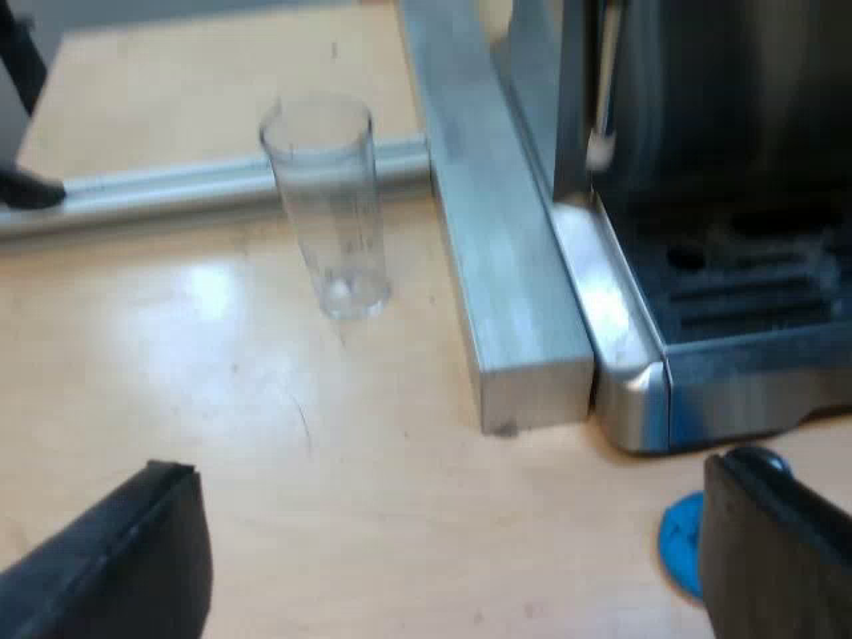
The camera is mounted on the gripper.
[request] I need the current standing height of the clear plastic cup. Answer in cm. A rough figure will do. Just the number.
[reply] 13
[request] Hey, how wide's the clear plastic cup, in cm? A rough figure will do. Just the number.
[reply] 5
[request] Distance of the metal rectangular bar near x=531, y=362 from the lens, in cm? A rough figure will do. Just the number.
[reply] 39
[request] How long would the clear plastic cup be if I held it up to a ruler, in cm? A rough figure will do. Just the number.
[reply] 13
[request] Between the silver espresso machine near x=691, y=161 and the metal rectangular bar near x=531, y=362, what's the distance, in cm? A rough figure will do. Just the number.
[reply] 14
